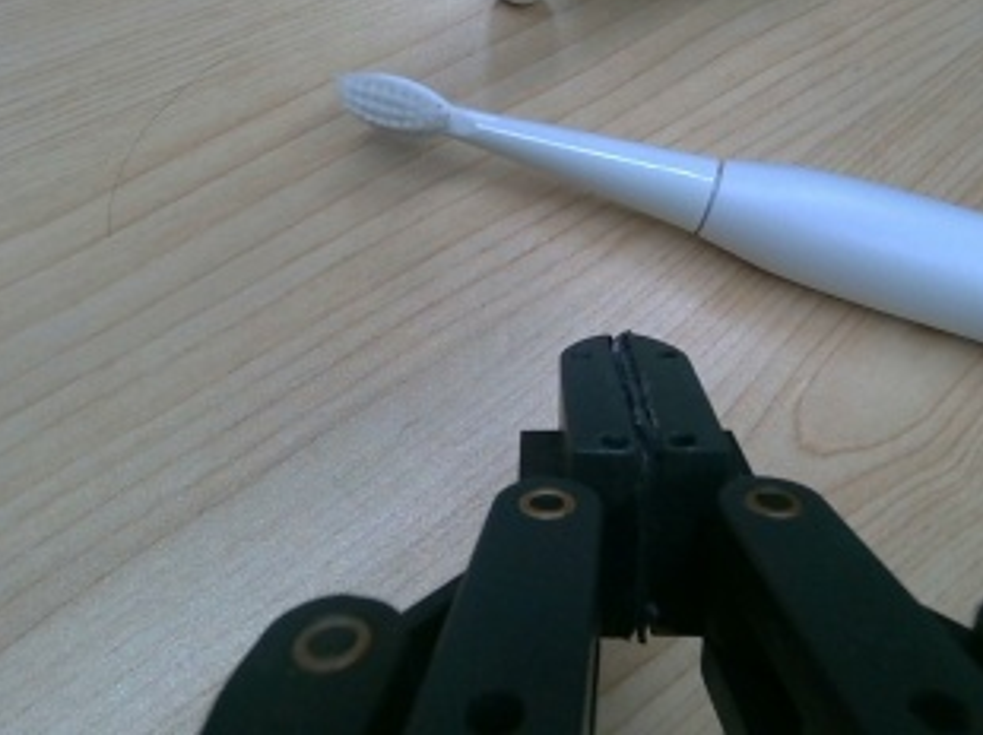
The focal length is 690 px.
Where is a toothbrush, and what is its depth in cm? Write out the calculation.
Location: (857, 245)
Edges: (772, 269), (802, 169)
Span in the image = sqrt((802 - 772)^2 + (269 - 169)^2) = 104 px
True span: about 2.1 cm
Distance = focal length * true span / span in the image = 690 * 2.1 / 104 = 13.9 cm
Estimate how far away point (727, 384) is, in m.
0.139
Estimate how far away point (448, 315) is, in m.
0.140
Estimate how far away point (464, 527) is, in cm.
12.3
